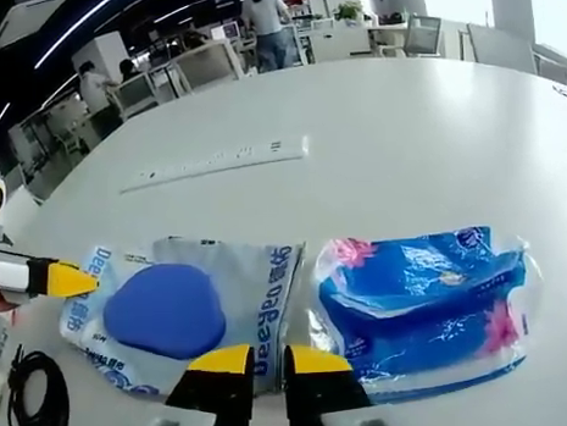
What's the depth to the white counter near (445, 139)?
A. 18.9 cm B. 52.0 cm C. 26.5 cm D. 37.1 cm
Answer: C
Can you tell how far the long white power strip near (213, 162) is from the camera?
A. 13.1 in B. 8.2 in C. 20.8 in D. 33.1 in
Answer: A
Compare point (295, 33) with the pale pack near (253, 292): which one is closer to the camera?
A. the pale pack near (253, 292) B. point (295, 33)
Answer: A
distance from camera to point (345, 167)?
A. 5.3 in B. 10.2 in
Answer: B
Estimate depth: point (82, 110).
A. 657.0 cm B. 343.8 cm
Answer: B
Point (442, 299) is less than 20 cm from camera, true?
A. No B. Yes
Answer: B
